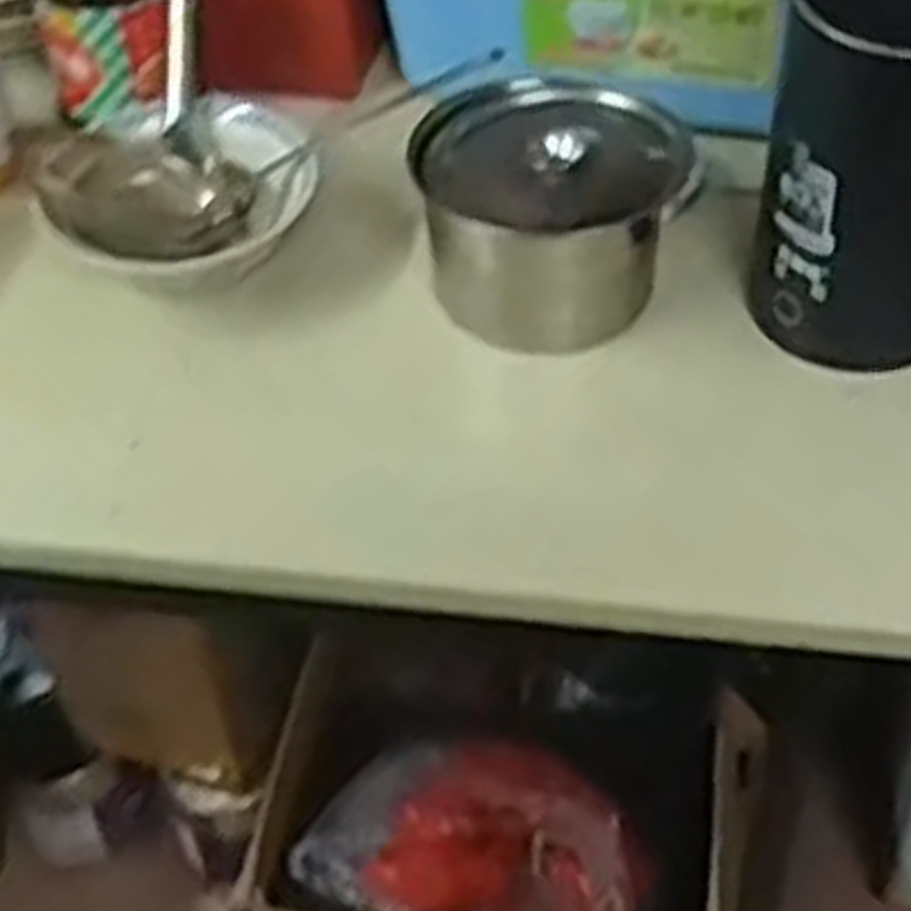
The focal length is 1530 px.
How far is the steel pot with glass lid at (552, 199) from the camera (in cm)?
104.3
